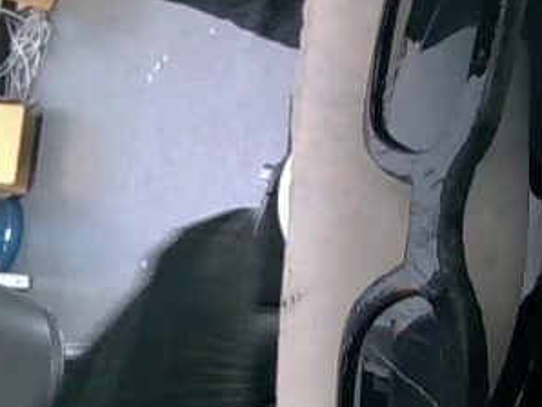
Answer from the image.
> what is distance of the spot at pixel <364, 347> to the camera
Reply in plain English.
Looking through the camera, the spot at pixel <364, 347> is about 10.4 centimetres away.
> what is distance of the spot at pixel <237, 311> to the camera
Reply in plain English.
Looking through the camera, the spot at pixel <237, 311> is about 8.2 centimetres away.
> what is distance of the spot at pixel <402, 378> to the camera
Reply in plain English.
Looking through the camera, the spot at pixel <402, 378> is about 9.6 centimetres away.
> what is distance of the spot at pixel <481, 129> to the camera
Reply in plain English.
Looking through the camera, the spot at pixel <481, 129> is about 10.0 centimetres away.
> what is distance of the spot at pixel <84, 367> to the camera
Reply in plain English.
Looking through the camera, the spot at pixel <84, 367> is about 7.2 centimetres away.
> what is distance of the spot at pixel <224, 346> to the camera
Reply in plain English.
Looking through the camera, the spot at pixel <224, 346> is about 7.7 centimetres away.
